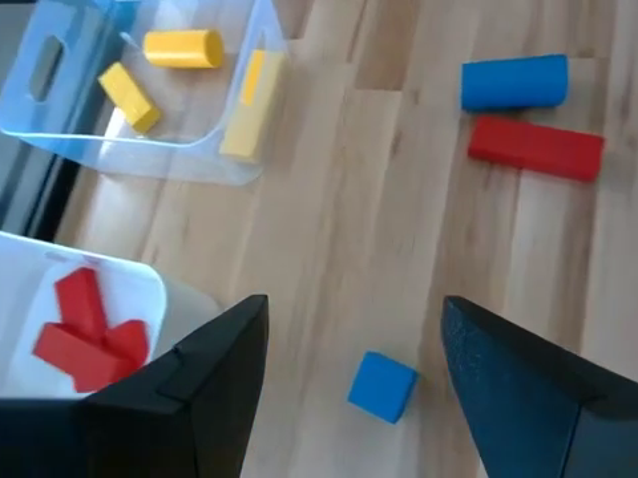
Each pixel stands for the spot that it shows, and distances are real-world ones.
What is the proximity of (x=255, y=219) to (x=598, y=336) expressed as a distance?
0.768 ft

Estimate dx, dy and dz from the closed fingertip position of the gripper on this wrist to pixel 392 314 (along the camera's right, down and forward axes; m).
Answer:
(0.036, 0.028, 0.168)

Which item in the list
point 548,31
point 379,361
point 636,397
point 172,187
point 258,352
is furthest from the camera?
point 172,187

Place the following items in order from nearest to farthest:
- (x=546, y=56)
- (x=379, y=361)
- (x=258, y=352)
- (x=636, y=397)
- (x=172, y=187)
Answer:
(x=636, y=397) < (x=258, y=352) < (x=379, y=361) < (x=546, y=56) < (x=172, y=187)

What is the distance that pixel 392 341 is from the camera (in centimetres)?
27.3

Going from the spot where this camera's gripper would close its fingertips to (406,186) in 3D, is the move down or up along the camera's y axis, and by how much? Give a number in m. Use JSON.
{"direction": "up", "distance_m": 0.056}

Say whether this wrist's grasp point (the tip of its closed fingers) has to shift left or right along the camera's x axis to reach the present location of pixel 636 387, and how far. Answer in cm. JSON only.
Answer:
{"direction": "right", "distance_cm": 3.7}

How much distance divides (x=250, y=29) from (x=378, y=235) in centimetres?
16.0

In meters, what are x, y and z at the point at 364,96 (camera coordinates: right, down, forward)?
(0.035, -0.108, 0.327)

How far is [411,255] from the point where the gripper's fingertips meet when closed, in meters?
0.182

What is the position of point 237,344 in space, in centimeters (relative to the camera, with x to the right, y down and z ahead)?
(-1.5, 1.9, 7.6)

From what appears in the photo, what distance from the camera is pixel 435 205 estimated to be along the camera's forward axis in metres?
0.288

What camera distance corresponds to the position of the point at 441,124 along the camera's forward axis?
0.303m

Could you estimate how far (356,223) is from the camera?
30.1 centimetres

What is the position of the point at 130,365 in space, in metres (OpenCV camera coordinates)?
(-0.130, 0.088, 0.297)

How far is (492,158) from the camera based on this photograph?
0.279 meters

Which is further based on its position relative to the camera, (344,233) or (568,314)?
(344,233)

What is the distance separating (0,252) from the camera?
1.077 ft

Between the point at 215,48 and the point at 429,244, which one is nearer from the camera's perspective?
the point at 429,244

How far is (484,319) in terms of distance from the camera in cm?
9.1

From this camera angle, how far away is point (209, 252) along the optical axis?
1.081 feet

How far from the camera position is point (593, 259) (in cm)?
25.2

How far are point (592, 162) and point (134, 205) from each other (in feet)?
1.104

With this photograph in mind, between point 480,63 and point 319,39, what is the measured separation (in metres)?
0.137

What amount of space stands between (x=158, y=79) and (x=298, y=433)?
0.323 m

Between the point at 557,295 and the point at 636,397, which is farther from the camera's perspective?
the point at 557,295

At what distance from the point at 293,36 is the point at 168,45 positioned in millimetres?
104
